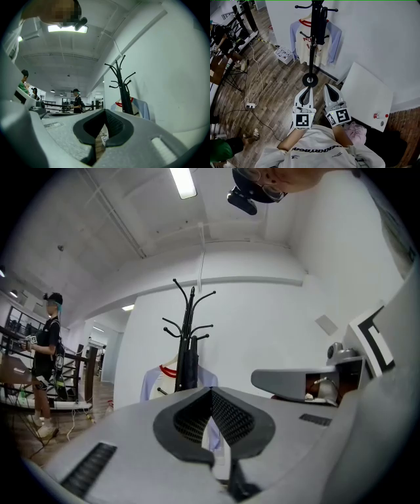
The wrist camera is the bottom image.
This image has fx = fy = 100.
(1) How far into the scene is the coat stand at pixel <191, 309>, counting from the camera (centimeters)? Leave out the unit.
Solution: 63.6
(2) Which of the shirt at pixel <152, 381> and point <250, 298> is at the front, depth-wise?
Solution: shirt at pixel <152, 381>
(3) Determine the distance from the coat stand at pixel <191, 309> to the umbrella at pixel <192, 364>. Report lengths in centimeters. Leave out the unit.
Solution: 35.0
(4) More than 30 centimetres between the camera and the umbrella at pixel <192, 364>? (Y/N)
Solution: Y.
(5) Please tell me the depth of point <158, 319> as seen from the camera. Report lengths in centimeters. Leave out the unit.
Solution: 110.4
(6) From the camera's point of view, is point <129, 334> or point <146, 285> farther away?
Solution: point <146, 285>
